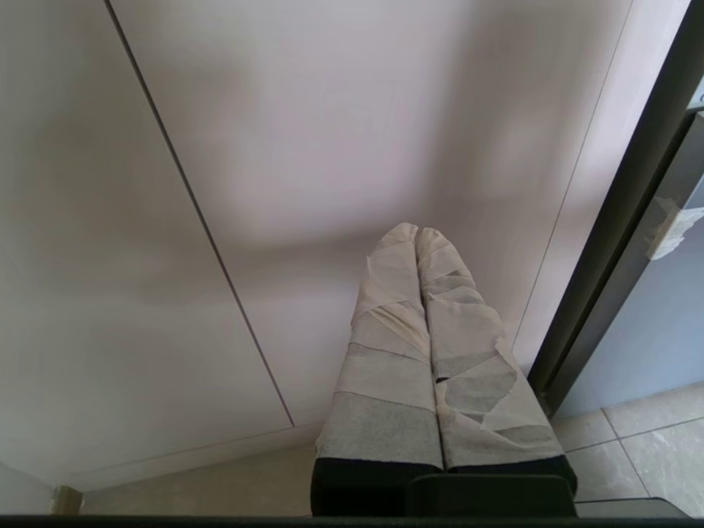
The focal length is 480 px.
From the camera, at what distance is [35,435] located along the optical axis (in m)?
0.848

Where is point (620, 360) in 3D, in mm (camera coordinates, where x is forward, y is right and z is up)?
(895, 513, -184)

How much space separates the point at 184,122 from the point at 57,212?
0.567 feet

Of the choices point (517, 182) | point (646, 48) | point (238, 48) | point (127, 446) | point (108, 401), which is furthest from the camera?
point (127, 446)

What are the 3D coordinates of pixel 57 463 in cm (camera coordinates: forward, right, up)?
(94.5, -56.6, -38.4)

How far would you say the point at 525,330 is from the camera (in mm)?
909

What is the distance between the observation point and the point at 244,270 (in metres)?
0.627

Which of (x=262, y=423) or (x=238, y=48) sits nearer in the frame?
(x=238, y=48)

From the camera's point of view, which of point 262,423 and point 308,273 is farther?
point 262,423

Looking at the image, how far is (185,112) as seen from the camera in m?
0.449

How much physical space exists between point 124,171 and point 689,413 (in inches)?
49.61

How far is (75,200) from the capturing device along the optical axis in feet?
1.633

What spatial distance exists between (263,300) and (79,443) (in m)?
0.516

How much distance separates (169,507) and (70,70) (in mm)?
960

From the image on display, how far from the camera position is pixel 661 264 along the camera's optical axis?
0.656 meters

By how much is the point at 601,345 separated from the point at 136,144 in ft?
2.551

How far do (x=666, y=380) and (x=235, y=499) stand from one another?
99.7 centimetres

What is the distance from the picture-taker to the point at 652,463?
3.386 ft

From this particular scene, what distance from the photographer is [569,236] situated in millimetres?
713

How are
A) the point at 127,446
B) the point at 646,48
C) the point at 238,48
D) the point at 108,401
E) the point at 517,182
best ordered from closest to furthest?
1. the point at 238,48
2. the point at 646,48
3. the point at 517,182
4. the point at 108,401
5. the point at 127,446

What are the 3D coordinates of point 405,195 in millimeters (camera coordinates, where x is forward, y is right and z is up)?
(583, 65, 83)

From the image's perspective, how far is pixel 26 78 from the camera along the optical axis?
401 mm

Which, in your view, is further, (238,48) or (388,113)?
(388,113)
